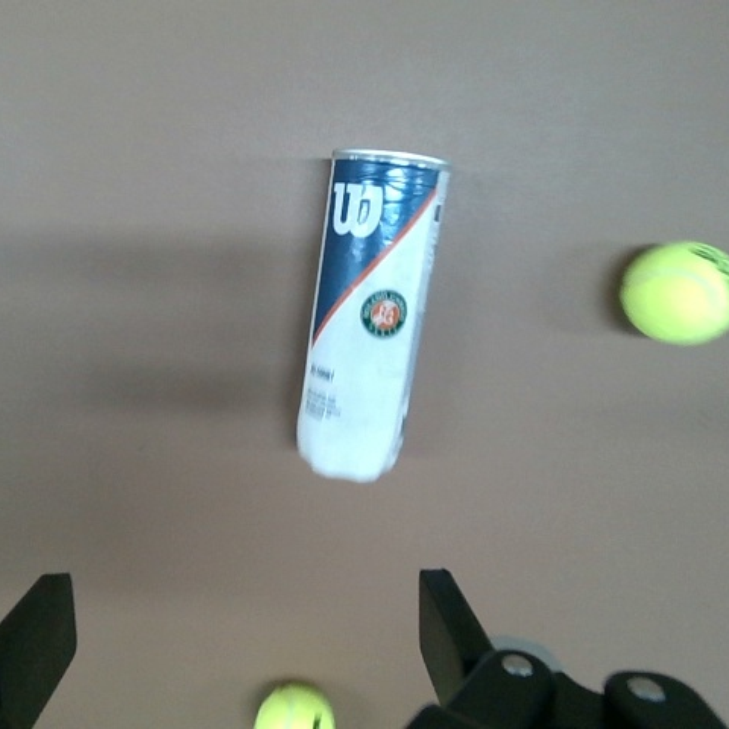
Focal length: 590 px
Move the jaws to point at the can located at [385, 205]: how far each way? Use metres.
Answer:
right by 0.069, up by 0.131
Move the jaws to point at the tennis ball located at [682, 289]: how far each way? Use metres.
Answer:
right by 0.257, up by 0.084
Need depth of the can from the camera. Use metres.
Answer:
0.335
